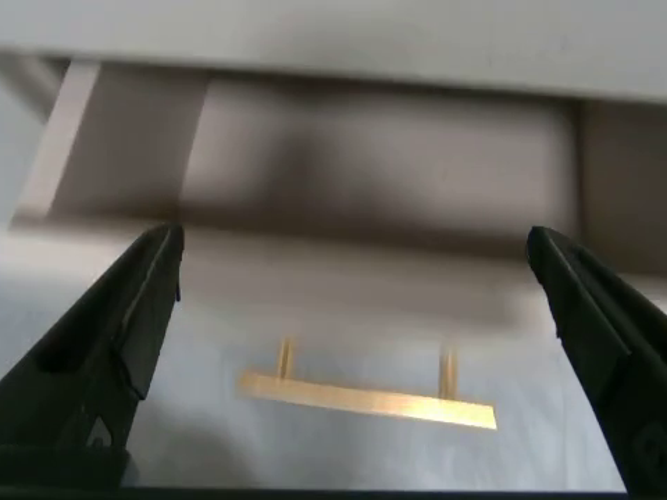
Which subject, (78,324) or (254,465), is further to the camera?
(254,465)

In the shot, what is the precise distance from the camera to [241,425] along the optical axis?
0.647m

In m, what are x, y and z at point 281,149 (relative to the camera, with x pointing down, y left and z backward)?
(-0.088, 0.046, -0.396)

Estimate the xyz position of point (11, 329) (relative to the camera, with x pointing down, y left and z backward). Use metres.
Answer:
(0.128, 0.513, -0.707)

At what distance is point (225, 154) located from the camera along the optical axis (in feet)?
1.305

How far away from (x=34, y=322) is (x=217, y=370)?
313mm

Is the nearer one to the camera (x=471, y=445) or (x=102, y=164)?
(x=102, y=164)

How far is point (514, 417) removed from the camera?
633mm

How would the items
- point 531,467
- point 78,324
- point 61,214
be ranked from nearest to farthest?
point 78,324 < point 61,214 < point 531,467

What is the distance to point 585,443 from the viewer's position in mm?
620

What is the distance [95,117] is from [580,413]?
0.674 meters

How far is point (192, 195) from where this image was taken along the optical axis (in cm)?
39.1

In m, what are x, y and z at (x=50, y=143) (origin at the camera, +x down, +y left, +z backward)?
(-0.058, 0.155, -0.244)

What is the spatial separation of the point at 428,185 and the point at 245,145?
0.163 m

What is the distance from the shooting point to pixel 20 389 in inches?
3.04

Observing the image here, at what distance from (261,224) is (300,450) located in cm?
39.3

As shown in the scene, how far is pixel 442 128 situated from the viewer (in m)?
0.387

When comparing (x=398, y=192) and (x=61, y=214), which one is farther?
(x=398, y=192)

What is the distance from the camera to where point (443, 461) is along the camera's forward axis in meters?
0.622

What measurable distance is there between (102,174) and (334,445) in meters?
0.503

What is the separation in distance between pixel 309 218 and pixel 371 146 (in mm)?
82

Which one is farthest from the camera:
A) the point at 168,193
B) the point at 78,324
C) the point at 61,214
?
the point at 168,193

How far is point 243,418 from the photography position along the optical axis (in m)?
0.650
